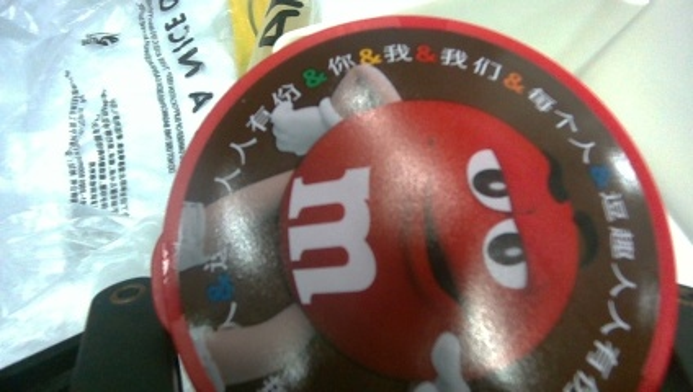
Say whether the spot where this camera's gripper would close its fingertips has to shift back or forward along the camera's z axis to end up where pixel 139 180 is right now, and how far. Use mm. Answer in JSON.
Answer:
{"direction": "forward", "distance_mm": 78}

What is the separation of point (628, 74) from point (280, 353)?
235 mm

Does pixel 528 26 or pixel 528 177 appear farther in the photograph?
pixel 528 26

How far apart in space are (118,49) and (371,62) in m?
0.23

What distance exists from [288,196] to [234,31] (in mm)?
211

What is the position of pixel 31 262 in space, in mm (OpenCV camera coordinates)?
(-136, 29, 152)

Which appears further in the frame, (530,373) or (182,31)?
(182,31)

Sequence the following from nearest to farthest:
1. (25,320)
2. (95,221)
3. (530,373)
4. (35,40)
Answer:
(530,373) < (25,320) < (95,221) < (35,40)

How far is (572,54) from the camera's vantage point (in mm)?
204

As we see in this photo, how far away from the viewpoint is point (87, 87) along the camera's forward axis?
20.5 centimetres

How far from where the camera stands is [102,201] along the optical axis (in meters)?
0.18

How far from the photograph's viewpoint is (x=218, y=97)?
0.687 ft

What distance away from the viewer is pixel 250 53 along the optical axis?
0.682 ft

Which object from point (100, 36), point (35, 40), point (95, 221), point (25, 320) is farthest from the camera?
point (100, 36)

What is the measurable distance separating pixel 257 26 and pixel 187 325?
0.695 ft

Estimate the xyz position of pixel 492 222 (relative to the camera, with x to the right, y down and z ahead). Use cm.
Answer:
(1.7, 0.3, 4.0)

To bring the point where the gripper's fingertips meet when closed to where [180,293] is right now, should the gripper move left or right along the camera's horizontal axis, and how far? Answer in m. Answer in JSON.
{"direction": "left", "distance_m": 0.027}

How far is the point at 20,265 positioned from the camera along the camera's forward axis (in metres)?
0.15

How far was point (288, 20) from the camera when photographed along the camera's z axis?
0.558 ft

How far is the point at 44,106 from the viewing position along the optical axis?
0.20 metres

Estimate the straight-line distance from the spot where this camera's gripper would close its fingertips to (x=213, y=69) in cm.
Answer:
15.8

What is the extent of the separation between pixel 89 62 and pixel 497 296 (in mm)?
258

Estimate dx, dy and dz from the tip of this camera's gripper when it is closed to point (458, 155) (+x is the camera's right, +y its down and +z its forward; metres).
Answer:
(0.004, -0.011, -0.070)

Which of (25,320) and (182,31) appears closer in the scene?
(25,320)

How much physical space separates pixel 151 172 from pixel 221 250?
179mm

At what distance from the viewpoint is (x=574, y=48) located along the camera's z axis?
0.658 feet

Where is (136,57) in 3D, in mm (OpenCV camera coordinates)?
(-126, -83, 212)
